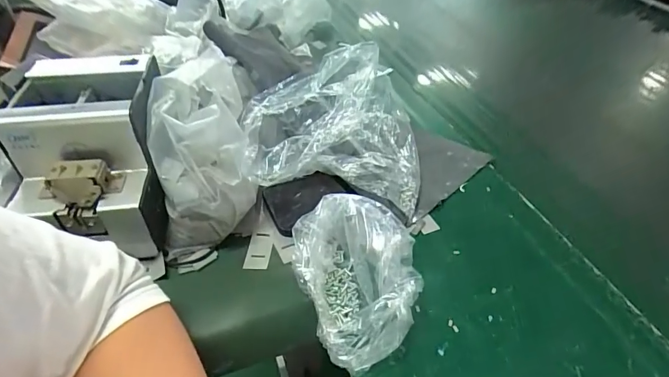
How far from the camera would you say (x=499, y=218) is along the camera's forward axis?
494mm

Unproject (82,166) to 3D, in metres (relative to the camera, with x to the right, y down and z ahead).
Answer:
(-0.237, -0.021, 0.394)

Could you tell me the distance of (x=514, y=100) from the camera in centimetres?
146.6

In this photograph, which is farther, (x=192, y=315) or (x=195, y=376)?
(x=192, y=315)

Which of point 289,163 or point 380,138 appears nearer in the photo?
point 289,163

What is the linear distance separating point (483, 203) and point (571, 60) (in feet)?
3.399

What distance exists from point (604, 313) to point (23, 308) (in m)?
0.478

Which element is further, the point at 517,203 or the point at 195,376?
the point at 517,203

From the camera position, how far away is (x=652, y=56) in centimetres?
111.2

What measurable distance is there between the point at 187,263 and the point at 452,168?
1.150ft

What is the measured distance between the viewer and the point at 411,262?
0.440 meters

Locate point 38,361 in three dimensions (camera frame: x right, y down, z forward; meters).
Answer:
(-0.174, 0.102, 0.245)

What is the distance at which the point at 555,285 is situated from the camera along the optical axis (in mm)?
433

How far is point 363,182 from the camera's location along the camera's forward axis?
19.58 inches

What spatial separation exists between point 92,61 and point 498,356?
52.6 cm

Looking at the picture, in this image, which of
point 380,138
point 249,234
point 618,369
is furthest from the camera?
point 380,138

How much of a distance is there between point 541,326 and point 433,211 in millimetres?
167

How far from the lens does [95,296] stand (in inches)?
10.90

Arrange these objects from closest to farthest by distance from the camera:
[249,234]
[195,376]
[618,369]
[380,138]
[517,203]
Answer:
[195,376], [618,369], [249,234], [517,203], [380,138]

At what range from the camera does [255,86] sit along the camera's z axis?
1.781 feet

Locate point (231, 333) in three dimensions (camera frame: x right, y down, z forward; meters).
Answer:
(-0.097, 0.135, 0.390)

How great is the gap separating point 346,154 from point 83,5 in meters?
0.376

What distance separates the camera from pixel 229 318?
40.2 cm
